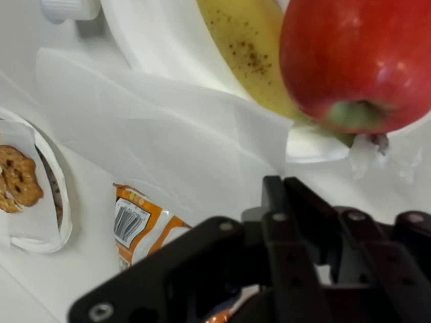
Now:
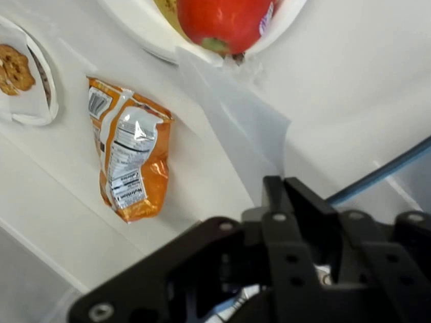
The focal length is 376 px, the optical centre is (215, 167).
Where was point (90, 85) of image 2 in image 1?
[119, 196]
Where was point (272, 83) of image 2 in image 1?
[430, 184]
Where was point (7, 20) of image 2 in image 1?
[11, 114]
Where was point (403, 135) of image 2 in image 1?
out of view
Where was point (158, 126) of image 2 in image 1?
hidden
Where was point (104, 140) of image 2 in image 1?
hidden
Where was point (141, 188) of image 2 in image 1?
out of view
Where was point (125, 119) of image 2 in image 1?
hidden
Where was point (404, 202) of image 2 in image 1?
out of view
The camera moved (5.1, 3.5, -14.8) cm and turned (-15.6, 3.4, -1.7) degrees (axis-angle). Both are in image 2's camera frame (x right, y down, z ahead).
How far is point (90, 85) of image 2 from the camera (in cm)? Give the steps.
In image 1: (119, 196)
Lens distortion: small
With the camera's turn undone = (119, 196) rotated by (15.6, -3.4, 1.7) degrees = (93, 89)
Shift in y = 89 − 85 = 4 px, too small to triangulate
Estimated depth ≈ 44.0 cm
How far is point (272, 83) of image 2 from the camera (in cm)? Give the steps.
In image 1: (430, 184)
Lens distortion: small
With the camera's turn undone = (430, 184) rotated by (15.6, -3.4, 1.7) degrees = (407, 87)
Shift in x = 407 − 272 = 135 px
Pixels from centre = 407 − 215 = 192 px
Depth = (focal length × move right − pixels from centre × move ahead) / shift = (376 × 5.1 − 192 × (-14.8)) / 135 = (1917.6 − (-2841.6)) / 135 = 4759.2 / 135 = 35.3 cm
